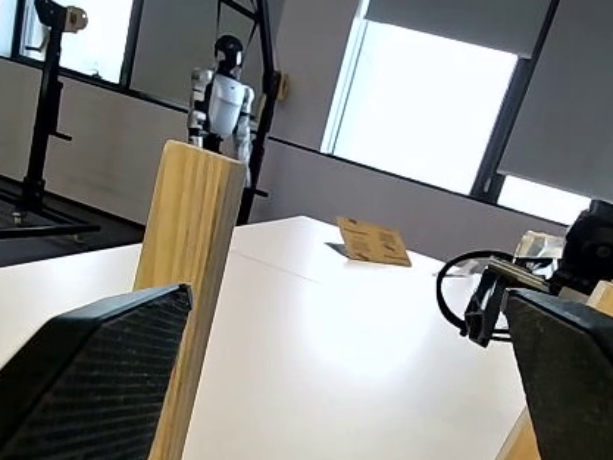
<question>what is distance of the surface at (124, 434) to the camera
Roughly is fine.</question>
<answer>7 centimeters</answer>
<question>Of the surface at (578, 432) and the surface at (350, 340), which sits deeper in the scene?</question>
<answer>the surface at (350, 340)</answer>
<question>What is the depth separation between the surface at (522, 451) and the surface at (403, 376), the farther of the two? Roughly is fine.</question>
<answer>39 centimeters</answer>
<question>Range to the surface at (369, 277)? Roughly is fine.</question>
<answer>99 centimeters</answer>
<question>Next, the distance between the surface at (578, 432) and the surface at (124, 434). Roughly is fine.</question>
<answer>7 centimeters</answer>
<question>Work out how far the surface at (137, 412) is from the camera's viewpoint. Roughly is fine.</question>
<answer>8 centimeters</answer>
